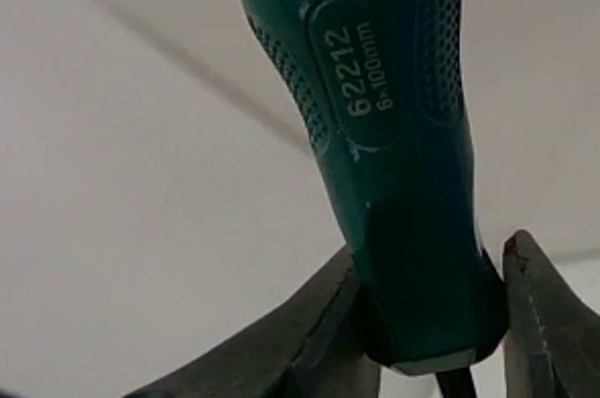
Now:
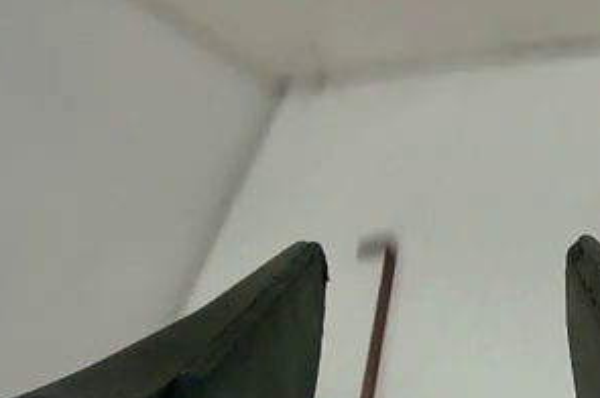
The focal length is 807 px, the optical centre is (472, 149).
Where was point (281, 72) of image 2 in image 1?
hidden
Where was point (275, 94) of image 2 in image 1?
hidden
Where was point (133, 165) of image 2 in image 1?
hidden
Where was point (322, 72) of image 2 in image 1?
hidden
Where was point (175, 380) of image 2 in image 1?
on the gripper
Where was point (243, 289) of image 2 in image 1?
on the gripper
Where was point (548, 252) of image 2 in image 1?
out of view
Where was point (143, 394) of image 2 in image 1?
on the gripper
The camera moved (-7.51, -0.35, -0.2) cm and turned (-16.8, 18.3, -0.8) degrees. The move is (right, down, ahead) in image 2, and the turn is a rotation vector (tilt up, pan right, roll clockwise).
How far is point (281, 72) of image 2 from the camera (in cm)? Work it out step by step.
Match in image 1: hidden, so can't triangulate
Depth by eye ≈ 82.9 cm
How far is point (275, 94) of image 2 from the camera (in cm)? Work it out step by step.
Match in image 1: hidden, so can't triangulate
Depth by eye ≈ 84.8 cm
